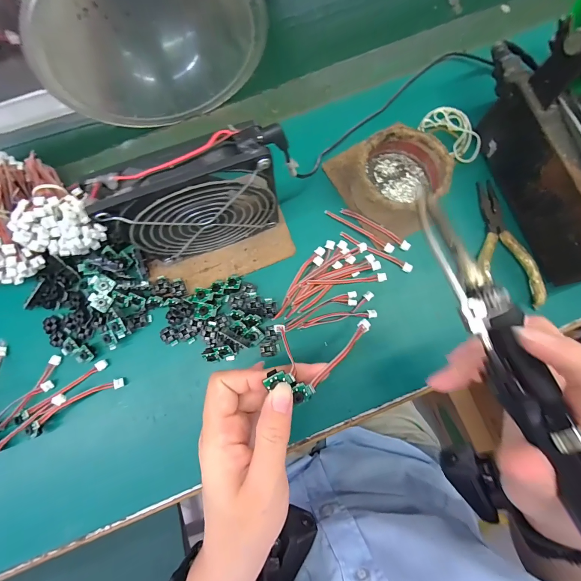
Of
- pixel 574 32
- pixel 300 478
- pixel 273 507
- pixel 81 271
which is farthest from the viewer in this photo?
pixel 300 478

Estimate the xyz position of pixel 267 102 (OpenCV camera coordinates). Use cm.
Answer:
(-2.5, -20.2, 32.7)

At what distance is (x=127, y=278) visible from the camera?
0.287 metres

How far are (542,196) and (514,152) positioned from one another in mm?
48

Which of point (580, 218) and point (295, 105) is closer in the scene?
point (580, 218)

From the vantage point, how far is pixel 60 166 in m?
0.320

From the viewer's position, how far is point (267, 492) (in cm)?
16.6

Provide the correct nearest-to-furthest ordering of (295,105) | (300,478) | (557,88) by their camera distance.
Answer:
(557,88) < (295,105) < (300,478)

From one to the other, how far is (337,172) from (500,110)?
15.6 centimetres

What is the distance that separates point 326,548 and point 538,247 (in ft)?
1.080

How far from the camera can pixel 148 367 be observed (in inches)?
11.40

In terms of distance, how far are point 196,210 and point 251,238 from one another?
0.283 ft

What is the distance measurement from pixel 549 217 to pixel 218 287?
0.305m

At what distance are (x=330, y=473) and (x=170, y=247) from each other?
31.4 centimetres

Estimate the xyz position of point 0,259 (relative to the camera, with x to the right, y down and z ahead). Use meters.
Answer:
(-0.246, -0.026, 0.257)

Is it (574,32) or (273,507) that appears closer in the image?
(273,507)

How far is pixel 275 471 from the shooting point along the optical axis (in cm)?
16.8

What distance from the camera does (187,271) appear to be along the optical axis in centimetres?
29.8

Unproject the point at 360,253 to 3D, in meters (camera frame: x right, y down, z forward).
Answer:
(0.068, -0.036, 0.297)

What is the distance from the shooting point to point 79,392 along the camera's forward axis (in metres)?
0.276

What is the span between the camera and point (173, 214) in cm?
21.6

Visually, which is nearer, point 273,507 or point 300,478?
point 273,507

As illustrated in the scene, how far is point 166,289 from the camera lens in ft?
0.941
